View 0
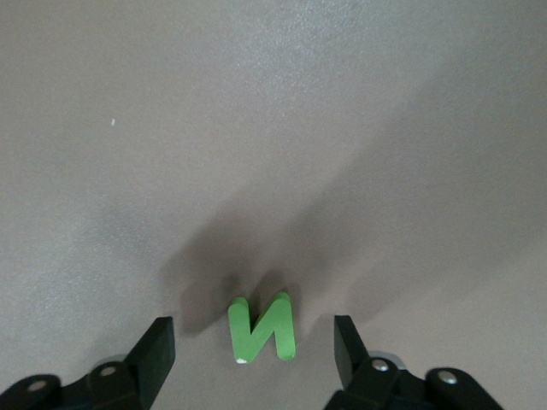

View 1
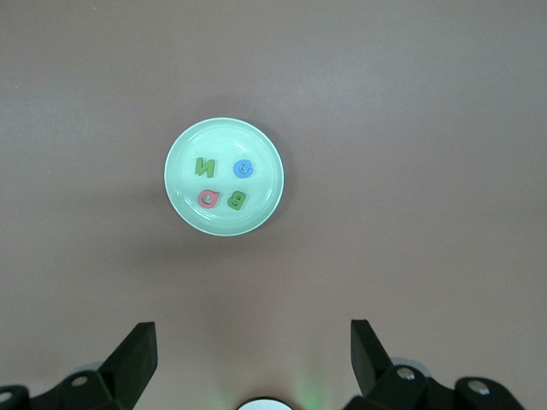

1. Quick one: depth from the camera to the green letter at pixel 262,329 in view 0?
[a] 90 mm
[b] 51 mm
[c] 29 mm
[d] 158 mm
[d]
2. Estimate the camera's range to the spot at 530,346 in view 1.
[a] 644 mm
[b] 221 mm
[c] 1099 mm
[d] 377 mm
[a]
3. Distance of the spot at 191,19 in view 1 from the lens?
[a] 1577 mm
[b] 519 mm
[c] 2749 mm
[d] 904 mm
[b]
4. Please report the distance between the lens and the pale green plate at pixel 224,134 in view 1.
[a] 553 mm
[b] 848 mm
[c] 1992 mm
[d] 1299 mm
[a]
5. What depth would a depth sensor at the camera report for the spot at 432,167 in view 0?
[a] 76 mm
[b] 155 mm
[b]
